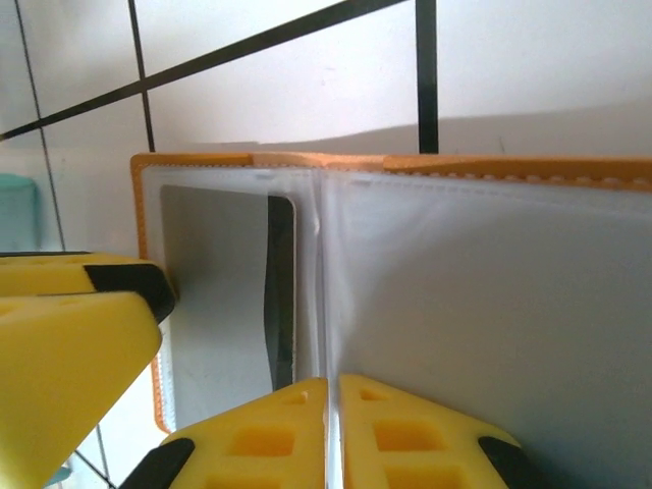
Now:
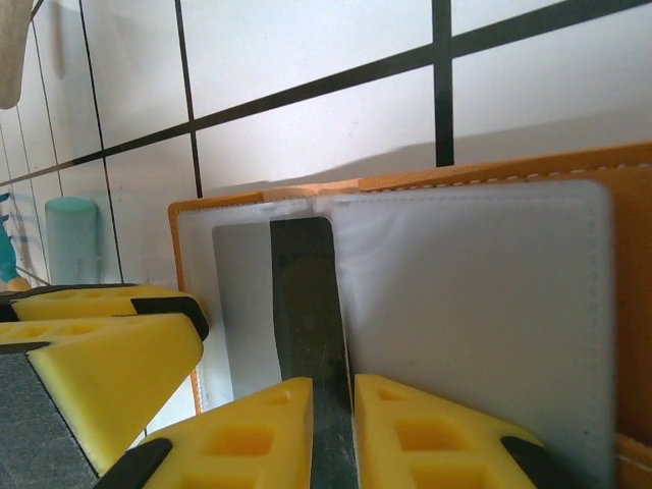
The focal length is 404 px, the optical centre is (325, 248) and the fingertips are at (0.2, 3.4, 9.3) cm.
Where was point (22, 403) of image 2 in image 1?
out of view
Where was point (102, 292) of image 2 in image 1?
[49, 260]
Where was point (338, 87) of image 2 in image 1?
[308, 30]
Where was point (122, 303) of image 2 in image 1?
[75, 270]
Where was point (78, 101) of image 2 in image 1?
[8, 61]
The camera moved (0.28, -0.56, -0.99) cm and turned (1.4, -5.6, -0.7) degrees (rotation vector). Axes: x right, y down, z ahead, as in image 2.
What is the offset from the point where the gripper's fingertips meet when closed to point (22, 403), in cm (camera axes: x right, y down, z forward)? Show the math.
Match in image 1: out of view, so can't triangulate
Depth ≈ 9.2 cm
Right of the camera = (x - centre x) · depth / focal length = (22 - 325) · 9.2 / 404 = -6.9 cm
Down from the camera = (y - centre y) · depth / focal length = (403 - 248) · 9.2 / 404 = 3.5 cm
From the fingertips = (right, down, depth) - fingertips = (-6.9, 3.5, 9.2) - (0.2, 3.4, 9.3) = (-7.1, 0.1, -0.1) cm
If I closed now, would that point be between the fingertips? no
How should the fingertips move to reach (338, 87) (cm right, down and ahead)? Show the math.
Match in image 1: (308, 30)
Lens distortion: small
Corrected for the turn = (308, 30) rotated by (-1.4, 5.6, 0.7) degrees = (350, 42)
Parallax in y = 42 - 87 = -45 px
Pixels from centre = 42 - 248 = -206 px
Depth = (focal length · move down - pixels from centre · move ahead) / parallax = (404 · (-0.56) - (-206) · (-0.99)) / (-45) = (-226.24 - 203.94) / (-45) = -430.18 / (-45) = 9.6 cm
Right of the camera = (x - centre x) · depth / focal length = (338 - 325) · 9.6 / 404 = 0.3 cm
Down from the camera = (y - centre y) · depth / focal length = (87 - 248) · 9.6 / 404 = -3.8 cm
From the fingertips = (right, down, depth) - fingertips = (0.3, -3.8, 9.6) - (0.2, 3.4, 9.3) = (0.1, -7.2, 0.3) cm
If I closed now, would that point be between the fingertips? no
